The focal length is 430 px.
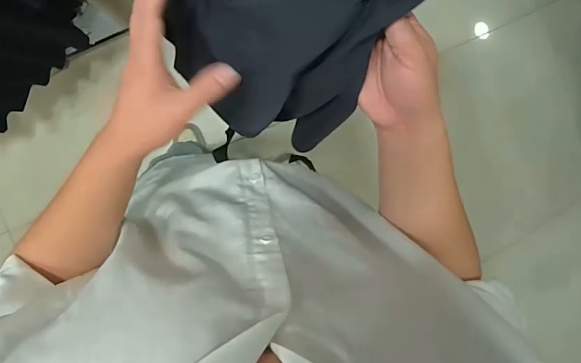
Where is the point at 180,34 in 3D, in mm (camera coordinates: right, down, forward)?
(-107, -149, 406)

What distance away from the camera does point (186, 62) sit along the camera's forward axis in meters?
0.422

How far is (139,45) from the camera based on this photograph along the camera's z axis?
316 mm

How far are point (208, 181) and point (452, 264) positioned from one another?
0.275 meters

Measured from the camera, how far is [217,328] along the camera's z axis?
0.248 m

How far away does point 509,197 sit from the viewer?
1.305m

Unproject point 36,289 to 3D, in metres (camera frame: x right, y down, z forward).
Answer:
(-0.204, 0.096, 0.304)

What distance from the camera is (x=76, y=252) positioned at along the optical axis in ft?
1.119

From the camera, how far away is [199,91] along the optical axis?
0.319m

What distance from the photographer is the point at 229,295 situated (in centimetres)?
28.5

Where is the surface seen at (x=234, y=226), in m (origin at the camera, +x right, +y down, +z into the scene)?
(-0.051, 0.041, 0.388)

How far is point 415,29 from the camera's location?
12.94 inches

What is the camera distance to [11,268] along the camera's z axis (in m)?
0.317
